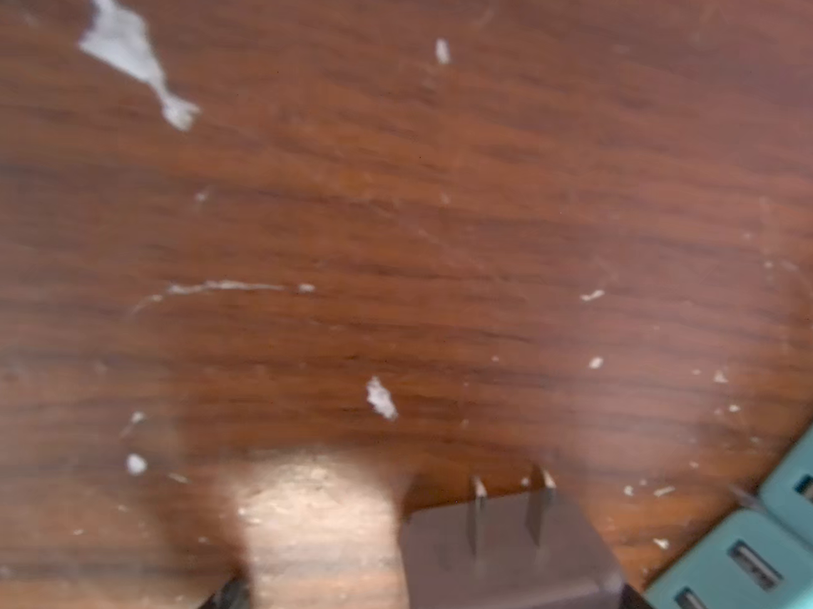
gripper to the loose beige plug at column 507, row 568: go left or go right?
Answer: right
